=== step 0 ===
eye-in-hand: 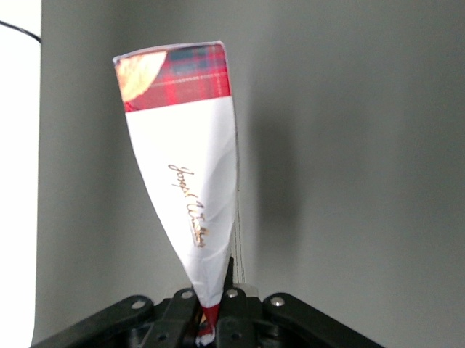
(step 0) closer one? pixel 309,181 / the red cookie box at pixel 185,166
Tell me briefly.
The red cookie box at pixel 185,166, it seems.

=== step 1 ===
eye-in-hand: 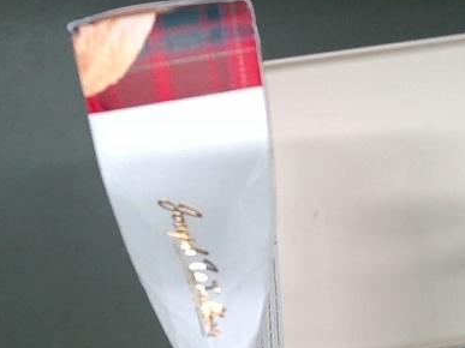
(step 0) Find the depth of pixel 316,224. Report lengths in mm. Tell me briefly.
Maybe 420 mm.

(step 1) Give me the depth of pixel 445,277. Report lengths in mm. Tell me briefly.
390 mm.

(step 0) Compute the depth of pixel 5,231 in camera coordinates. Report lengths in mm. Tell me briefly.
About 449 mm.

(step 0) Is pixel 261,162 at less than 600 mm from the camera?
yes

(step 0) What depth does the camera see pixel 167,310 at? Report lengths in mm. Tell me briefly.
It's roughly 106 mm from the lens.

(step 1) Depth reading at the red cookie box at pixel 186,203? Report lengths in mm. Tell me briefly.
The red cookie box at pixel 186,203 sits about 114 mm away.

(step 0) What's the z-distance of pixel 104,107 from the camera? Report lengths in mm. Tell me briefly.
Around 413 mm.

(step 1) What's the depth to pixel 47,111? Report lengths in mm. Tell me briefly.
I'd estimate 397 mm.

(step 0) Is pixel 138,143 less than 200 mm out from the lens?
yes

